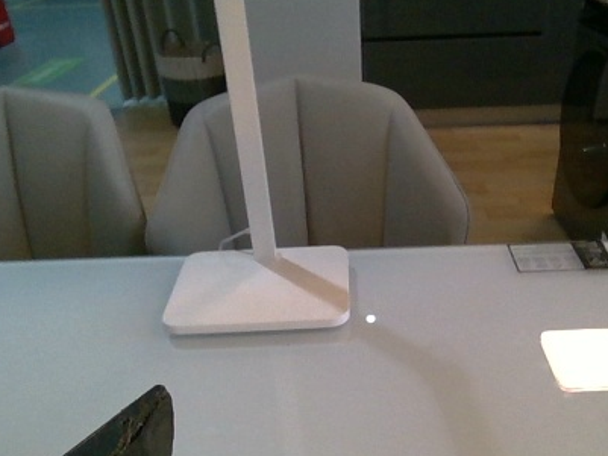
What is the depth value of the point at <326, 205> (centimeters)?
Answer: about 105.4 centimeters
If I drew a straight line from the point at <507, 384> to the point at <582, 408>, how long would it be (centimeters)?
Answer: about 7.8 centimeters
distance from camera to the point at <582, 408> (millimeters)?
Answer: about 562 millimeters
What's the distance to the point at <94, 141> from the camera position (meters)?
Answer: about 1.026 meters
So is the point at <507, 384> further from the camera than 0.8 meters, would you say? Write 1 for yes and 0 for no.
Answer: 0
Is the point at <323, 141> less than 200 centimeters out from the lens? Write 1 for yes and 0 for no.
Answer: 1
